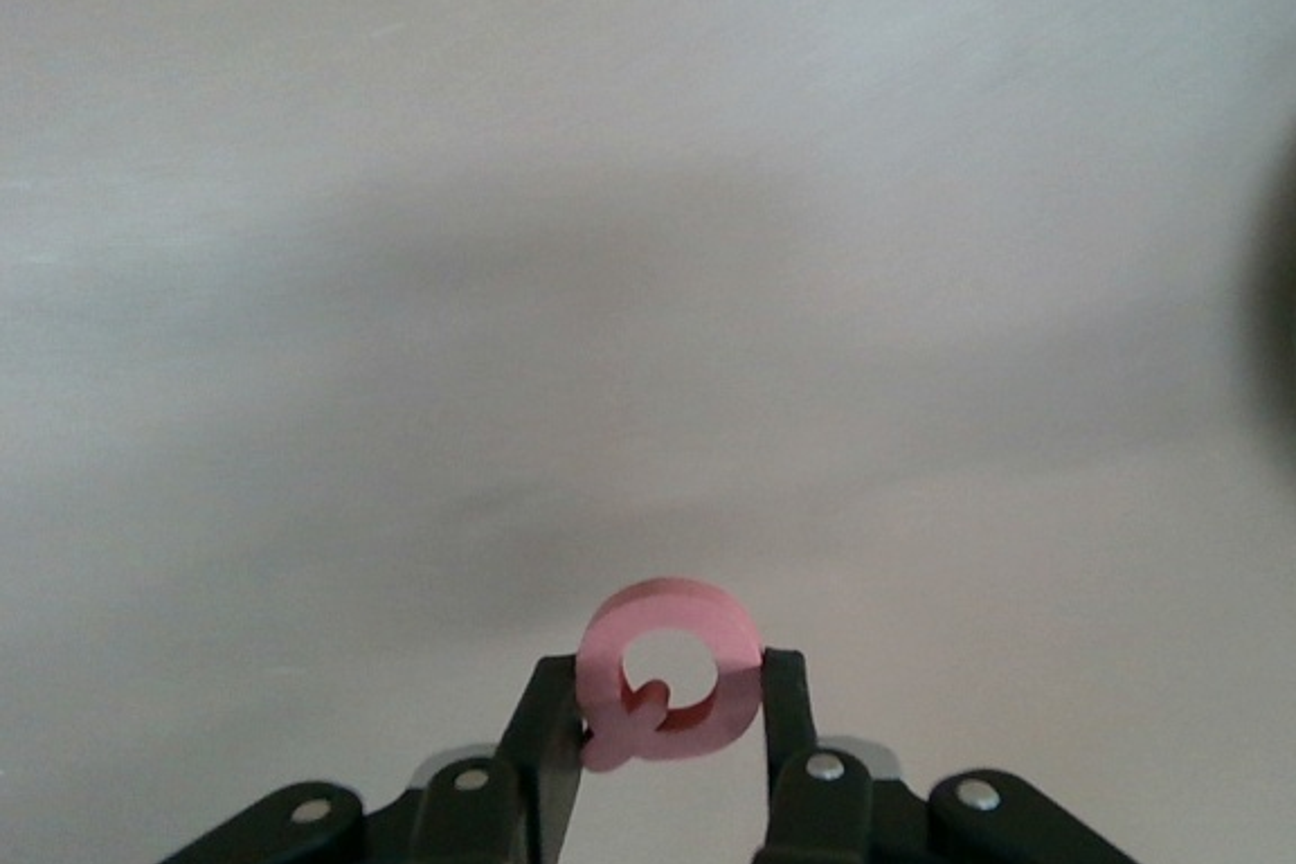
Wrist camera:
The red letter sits 14.5 cm from the camera.
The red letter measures 3.1 cm across.
